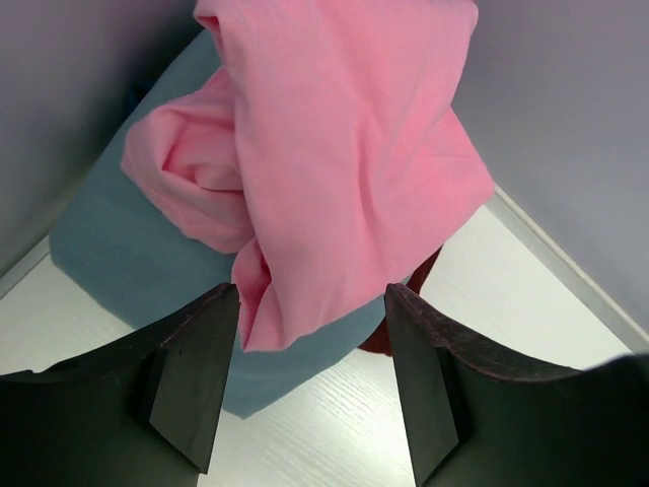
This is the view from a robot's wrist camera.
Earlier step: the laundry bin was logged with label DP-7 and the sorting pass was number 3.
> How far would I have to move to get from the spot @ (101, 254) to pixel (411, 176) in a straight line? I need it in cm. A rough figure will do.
20
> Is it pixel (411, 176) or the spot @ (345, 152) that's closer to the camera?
spot @ (345, 152)
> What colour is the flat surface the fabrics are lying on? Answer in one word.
White
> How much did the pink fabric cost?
I can't tell the price of the pink fabric from a photo.
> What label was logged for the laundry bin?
The laundry bin was logged with label DP-7.
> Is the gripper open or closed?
The gripper is open, with a gap between its two jaws.
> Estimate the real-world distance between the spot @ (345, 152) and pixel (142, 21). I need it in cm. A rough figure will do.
15
